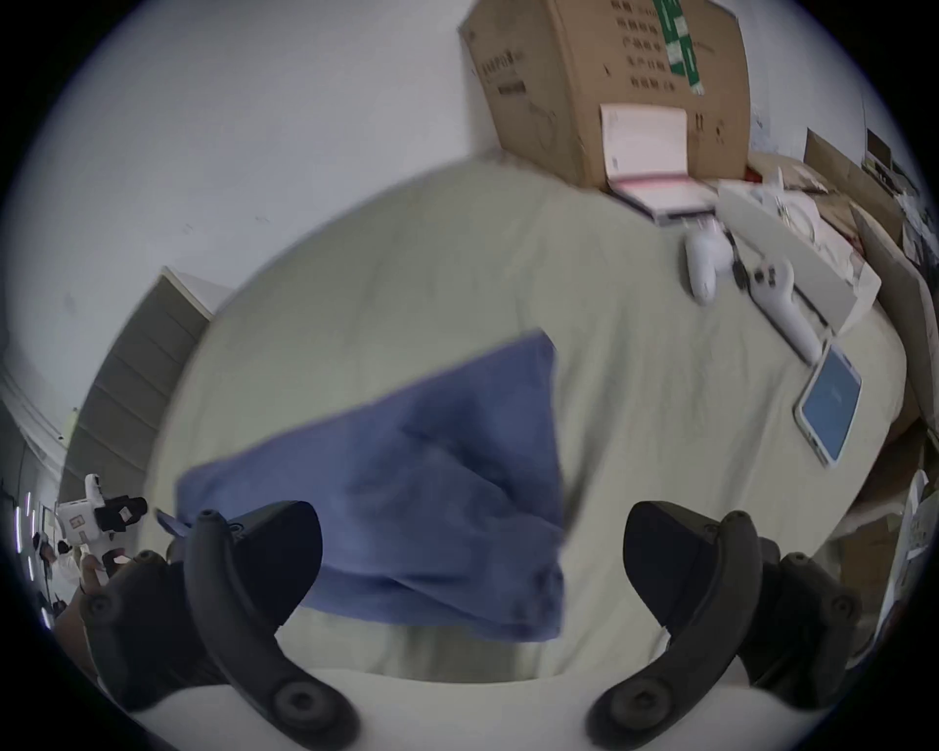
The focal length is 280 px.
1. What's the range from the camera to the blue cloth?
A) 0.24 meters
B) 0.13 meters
A)
